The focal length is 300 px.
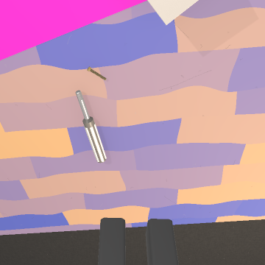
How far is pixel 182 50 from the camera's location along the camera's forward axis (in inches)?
12.35

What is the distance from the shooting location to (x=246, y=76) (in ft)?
1.110

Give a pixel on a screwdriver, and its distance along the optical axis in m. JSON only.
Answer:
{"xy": [91, 131], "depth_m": 0.360}

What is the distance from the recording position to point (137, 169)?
429 millimetres

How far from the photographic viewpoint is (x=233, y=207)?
500 millimetres

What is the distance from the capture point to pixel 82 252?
7.419ft

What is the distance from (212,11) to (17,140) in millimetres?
273

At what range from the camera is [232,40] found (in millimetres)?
310

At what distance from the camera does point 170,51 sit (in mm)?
314

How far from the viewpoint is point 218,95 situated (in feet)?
1.160

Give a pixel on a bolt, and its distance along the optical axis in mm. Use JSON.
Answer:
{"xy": [95, 73], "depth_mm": 321}

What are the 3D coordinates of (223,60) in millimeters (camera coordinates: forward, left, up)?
(324, -96, 76)

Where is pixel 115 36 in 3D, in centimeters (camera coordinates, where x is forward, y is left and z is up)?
(30.0, 1.7, 9.6)

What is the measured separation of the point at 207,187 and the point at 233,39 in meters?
0.234
